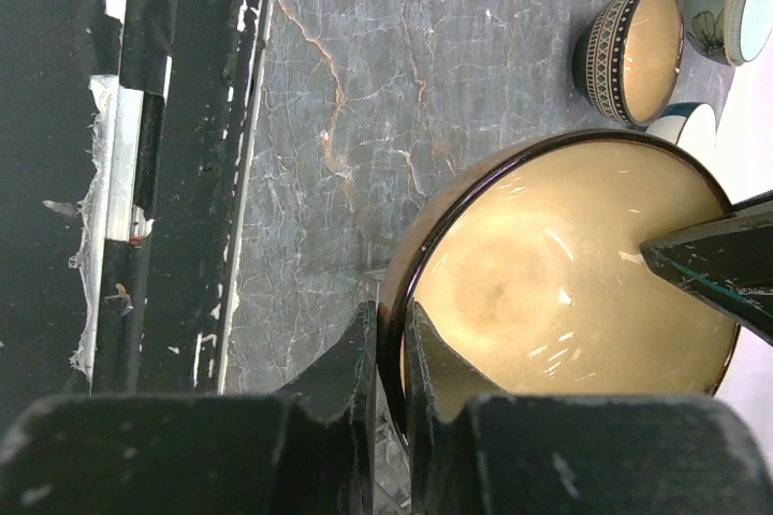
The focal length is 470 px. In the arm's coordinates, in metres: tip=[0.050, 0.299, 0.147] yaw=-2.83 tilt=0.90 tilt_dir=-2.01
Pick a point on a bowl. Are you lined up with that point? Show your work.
Bowl: pixel (616, 47)
Spot straight below the gripper: (229, 236)
Offset right in the image: about 0.285 m
Offset up in the image: about 0.116 m
Image right, in the arm's axes = (cos(yaw), sin(yaw)) = (cos(-2.83), sin(-2.83)) = (-0.952, -0.307)
Image up, in the arm's axes = (-sin(yaw), cos(yaw)) = (0.307, -0.952)
Move = offset right * image right + offset up * image up = 0.285 * (-0.952, -0.307) + 0.116 * (0.307, -0.952) = (-0.236, -0.198) m
New position = tip + move = (0.050, 0.299) + (-0.236, -0.198) = (-0.186, 0.101) m
Distance to move = sqrt((-0.236)^2 + (-0.198)^2) = 0.308 m
Lined up (within 0.02 m)? 0.308 >= 0.02, so no
